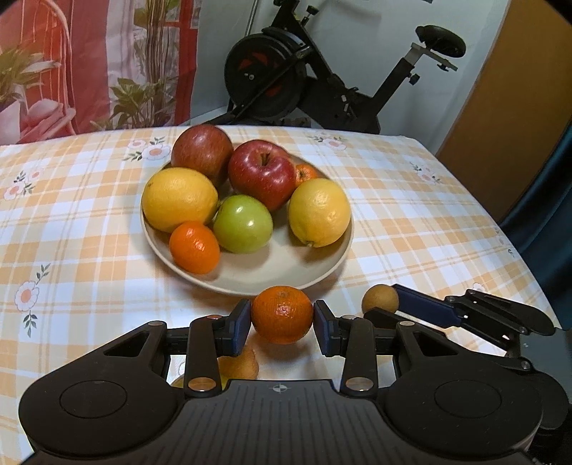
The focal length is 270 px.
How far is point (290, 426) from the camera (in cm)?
4.7
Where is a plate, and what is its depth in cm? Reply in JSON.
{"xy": [285, 262], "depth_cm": 22.8}
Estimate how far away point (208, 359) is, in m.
0.075
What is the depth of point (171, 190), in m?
0.186
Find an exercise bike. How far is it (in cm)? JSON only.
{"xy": [267, 79], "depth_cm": 110.1}
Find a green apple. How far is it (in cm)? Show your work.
Pixel: (243, 225)
Edges: (217, 212), (269, 238)
Apparent span = √((269 - 217)² + (238 - 212)²) = 58 px
Real span ≈ 4.5 cm
Depth = focal length × real span / apparent span = 270 × 4.5 / 58 = 20.9 cm
